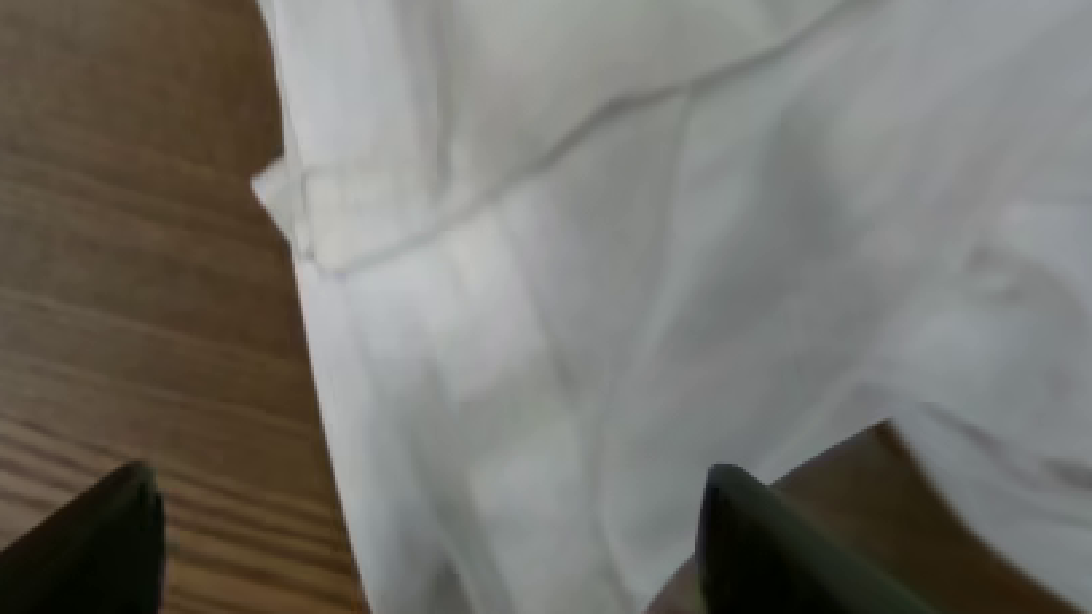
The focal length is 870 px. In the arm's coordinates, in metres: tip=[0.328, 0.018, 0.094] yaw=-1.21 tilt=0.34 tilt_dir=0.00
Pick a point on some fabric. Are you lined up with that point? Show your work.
Fabric: at (779, 12)
Spot straight below the gripper: (379, 291)
Gap right in the picture ≈ 0.092 m
Gap up in the picture ≈ 0.063 m
Picture right, in the arm's axes = (cos(yaw), sin(yaw)) = (cos(-1.21), sin(-1.21)) = (0.353, -0.936)
Picture up, in the arm's axes = (-sin(yaw), cos(yaw)) = (0.936, 0.353)
Move = gap right · picture right + gap up · picture up = 0.092 · (0.353, -0.936) + 0.063 · (0.936, 0.353) = (0.091, -0.064) m
Goal = tip + move = (0.328, 0.018) + (0.091, -0.064) = (0.419, -0.046) m
Distance to move = √(0.091² + (-0.064)²) = 0.111 m
Lined up (within 0.02 m)? 0.111 ≥ 0.02, so no
